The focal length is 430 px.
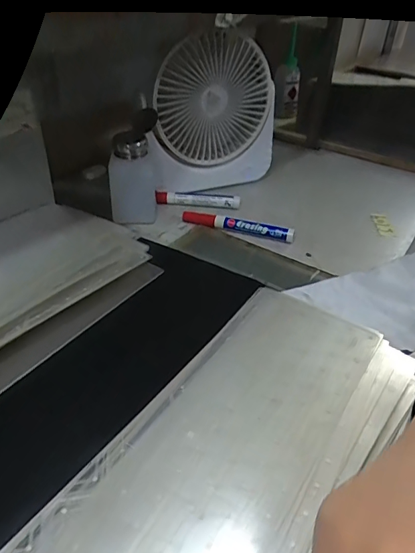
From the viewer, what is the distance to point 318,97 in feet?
2.445

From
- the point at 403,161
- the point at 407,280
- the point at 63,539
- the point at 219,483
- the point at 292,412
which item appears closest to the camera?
the point at 63,539

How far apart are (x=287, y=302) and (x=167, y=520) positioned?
0.214 m

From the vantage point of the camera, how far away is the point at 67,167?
70.0cm

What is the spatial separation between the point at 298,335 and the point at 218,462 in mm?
131

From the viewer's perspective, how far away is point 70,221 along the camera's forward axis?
0.474 metres

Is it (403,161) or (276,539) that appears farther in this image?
(403,161)

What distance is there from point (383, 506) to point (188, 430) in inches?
5.73

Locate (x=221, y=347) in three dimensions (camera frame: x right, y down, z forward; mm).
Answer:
(11, 57, 346)

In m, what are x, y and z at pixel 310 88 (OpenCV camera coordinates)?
(0.180, -0.328, 0.751)

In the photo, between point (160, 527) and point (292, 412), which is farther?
point (292, 412)

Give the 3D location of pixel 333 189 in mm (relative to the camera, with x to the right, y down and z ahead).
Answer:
(237, -163, 809)

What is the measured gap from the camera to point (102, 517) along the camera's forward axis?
0.235 metres

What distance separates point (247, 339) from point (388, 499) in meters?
0.196

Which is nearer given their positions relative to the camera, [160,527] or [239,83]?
[160,527]

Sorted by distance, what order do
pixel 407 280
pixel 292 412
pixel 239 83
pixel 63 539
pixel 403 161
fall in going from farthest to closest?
1. pixel 403 161
2. pixel 239 83
3. pixel 407 280
4. pixel 292 412
5. pixel 63 539

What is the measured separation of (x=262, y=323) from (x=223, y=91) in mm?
342

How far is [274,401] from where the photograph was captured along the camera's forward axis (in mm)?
299

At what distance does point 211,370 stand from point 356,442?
0.362ft

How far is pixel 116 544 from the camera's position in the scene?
0.224m

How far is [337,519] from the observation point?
168mm

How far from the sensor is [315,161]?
0.785m

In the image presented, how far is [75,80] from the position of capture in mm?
614
